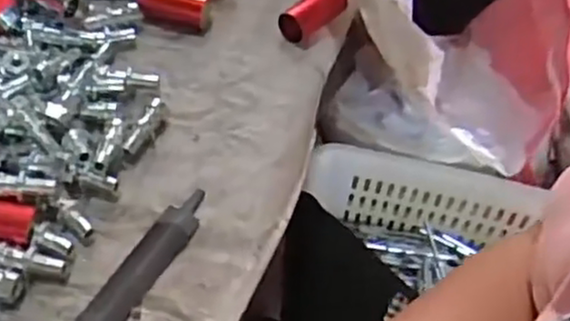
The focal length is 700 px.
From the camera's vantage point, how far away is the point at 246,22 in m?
0.647

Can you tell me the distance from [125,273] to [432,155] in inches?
22.68

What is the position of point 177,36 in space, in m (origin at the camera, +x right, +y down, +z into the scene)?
(-0.095, -0.109, 0.621)

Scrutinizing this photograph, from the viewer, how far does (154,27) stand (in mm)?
626

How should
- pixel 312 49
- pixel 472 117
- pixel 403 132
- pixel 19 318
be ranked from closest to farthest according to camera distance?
pixel 19 318
pixel 312 49
pixel 472 117
pixel 403 132

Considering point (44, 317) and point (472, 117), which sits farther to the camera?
point (472, 117)

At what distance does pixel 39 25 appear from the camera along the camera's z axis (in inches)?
22.71

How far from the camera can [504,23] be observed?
2.526 ft

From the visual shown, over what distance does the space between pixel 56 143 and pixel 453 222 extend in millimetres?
649

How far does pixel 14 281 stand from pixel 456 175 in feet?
2.155

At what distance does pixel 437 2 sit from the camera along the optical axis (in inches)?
42.87

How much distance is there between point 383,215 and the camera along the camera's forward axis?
1039 mm

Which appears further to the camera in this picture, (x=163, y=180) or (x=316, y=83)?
(x=316, y=83)

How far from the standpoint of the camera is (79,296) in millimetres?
458

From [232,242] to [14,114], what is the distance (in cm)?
18.5

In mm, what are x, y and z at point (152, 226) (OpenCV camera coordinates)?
(-96, 48, 500)

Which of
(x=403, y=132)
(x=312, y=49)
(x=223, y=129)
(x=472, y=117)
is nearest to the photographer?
(x=223, y=129)

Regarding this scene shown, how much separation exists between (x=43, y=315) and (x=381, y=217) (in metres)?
0.666

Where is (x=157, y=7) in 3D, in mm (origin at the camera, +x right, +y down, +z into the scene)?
(-114, -136, 628)

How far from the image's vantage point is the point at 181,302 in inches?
18.06

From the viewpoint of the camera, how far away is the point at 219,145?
543 mm

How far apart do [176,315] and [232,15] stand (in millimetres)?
306

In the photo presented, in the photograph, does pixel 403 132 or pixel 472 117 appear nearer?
pixel 472 117
